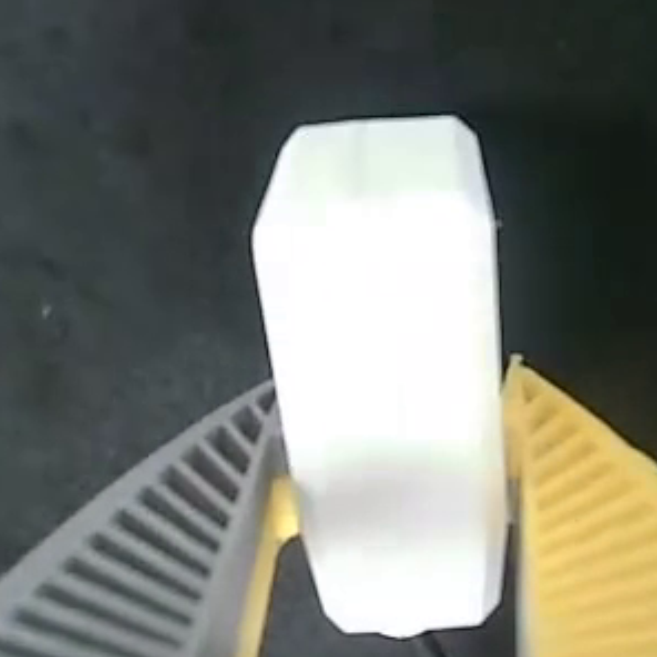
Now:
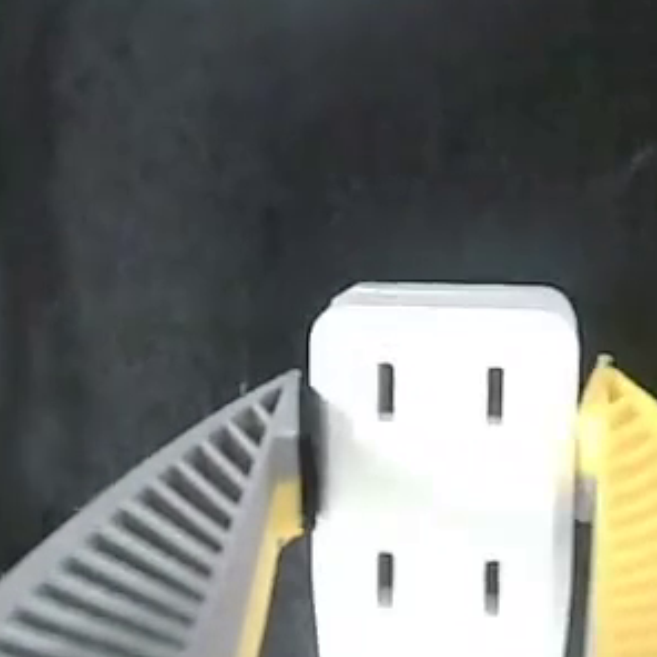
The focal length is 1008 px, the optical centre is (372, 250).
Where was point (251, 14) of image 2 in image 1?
out of view
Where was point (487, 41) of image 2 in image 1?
out of view
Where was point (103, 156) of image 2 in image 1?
out of view
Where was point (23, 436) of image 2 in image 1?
out of view
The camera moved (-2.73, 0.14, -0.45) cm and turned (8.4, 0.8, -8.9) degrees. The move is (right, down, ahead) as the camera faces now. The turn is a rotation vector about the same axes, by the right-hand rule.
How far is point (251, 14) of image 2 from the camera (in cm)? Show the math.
Same point in image 1: out of view, so can't triangulate
Depth ≈ 12.0 cm
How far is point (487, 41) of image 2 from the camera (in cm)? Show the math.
Same point in image 1: out of view, so can't triangulate
Depth ≈ 11.9 cm
